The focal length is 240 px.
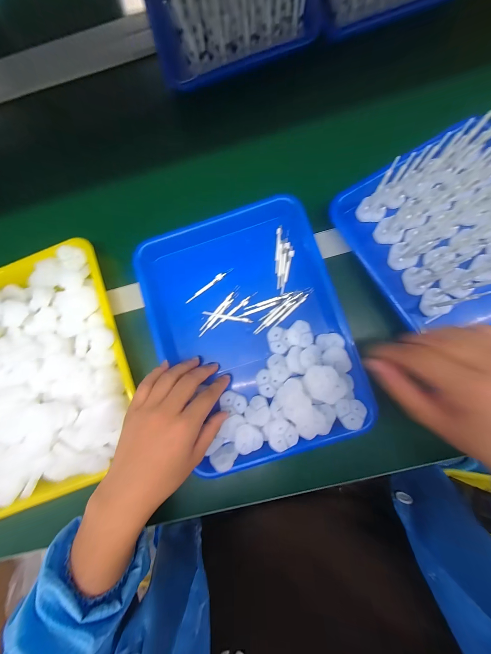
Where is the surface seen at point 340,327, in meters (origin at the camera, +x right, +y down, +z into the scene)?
(0.122, 0.001, 0.311)

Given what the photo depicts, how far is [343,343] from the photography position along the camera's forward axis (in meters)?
0.305

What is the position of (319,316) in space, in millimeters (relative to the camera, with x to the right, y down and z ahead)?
(101, -15, 334)

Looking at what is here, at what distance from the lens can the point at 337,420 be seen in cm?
29.9

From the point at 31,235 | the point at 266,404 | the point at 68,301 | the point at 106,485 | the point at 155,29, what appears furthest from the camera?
the point at 31,235

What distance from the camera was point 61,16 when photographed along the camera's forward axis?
86.7cm

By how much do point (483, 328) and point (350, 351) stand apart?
12.6 centimetres

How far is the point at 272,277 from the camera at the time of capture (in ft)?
1.145

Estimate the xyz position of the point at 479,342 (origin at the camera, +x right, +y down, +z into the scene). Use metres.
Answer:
(0.191, 0.012, 0.198)

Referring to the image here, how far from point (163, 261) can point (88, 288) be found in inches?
4.51

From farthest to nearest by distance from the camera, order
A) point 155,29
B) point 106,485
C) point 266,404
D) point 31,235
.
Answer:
point 31,235 → point 155,29 → point 266,404 → point 106,485

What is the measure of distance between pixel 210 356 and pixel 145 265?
158mm

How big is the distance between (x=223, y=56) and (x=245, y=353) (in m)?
0.457

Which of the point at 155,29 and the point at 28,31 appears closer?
the point at 155,29

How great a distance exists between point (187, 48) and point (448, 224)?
472mm

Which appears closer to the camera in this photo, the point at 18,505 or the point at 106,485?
the point at 106,485

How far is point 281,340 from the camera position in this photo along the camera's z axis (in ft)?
1.093

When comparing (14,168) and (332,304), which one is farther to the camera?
(14,168)

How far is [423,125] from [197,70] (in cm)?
52.0

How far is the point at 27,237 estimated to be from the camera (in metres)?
0.819

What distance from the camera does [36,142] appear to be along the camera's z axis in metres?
0.723

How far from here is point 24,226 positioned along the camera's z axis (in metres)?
0.794

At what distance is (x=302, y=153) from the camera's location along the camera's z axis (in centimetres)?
71.7
